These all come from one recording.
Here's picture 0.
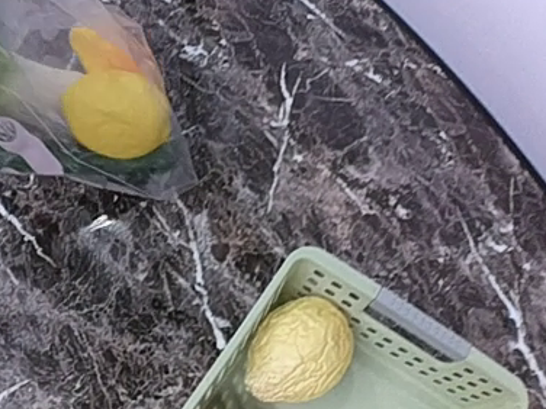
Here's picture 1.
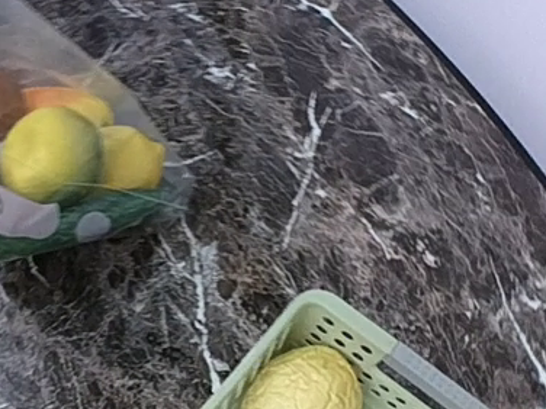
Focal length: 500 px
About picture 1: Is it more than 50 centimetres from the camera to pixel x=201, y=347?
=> no
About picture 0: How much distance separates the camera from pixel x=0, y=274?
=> Its depth is about 36.6 centimetres.
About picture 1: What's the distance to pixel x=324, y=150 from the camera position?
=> Roughly 44.6 centimetres.
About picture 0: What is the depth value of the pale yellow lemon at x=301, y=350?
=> Close to 31.3 centimetres.
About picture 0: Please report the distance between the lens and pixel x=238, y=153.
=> Estimated at 45.1 centimetres.
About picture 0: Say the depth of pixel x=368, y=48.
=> 53.6 centimetres or so.
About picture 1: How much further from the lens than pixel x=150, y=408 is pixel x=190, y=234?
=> Approximately 6.9 centimetres.
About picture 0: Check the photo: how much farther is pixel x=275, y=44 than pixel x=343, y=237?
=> 8.3 centimetres.
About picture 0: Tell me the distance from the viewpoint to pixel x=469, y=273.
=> The depth is 43.8 centimetres.
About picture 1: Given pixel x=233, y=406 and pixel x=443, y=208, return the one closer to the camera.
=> Going with pixel x=233, y=406.
